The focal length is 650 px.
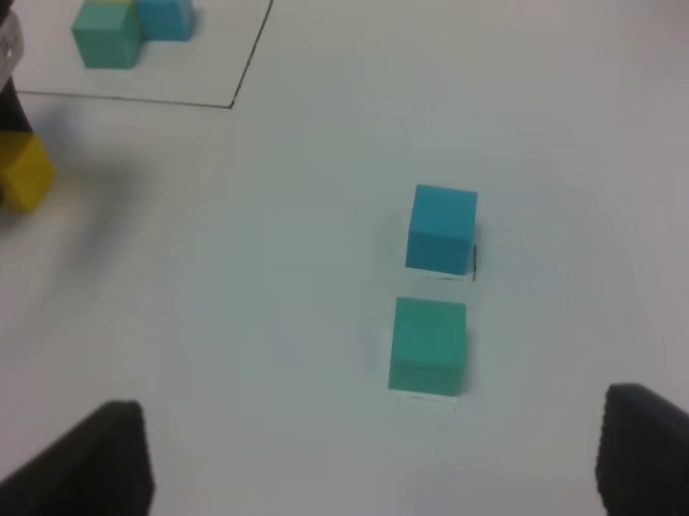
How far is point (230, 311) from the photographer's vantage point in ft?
1.37

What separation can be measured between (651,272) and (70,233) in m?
0.39

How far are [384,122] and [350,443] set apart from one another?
27.3 centimetres

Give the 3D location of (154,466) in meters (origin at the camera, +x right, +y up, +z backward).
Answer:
(-0.103, -0.112, -0.355)

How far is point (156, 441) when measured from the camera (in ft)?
1.19

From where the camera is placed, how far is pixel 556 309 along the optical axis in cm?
42.0

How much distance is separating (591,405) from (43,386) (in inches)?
12.45

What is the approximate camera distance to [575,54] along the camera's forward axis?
1.927 feet

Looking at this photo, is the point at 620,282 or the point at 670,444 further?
the point at 620,282

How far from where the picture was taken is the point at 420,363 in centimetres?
35.7

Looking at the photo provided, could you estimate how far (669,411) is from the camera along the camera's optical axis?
10.4 centimetres

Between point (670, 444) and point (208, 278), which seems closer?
point (670, 444)

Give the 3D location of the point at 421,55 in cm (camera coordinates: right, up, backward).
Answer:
(6.6, 18.1, -58.6)

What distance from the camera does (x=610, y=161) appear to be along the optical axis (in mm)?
503

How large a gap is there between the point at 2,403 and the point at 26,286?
0.08m

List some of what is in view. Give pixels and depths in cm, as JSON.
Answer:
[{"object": "teal-green cube", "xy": [426, 345], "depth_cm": 36.0}]

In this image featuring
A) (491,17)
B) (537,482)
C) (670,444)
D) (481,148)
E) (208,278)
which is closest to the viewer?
(670,444)

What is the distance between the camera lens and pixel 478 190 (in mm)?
484
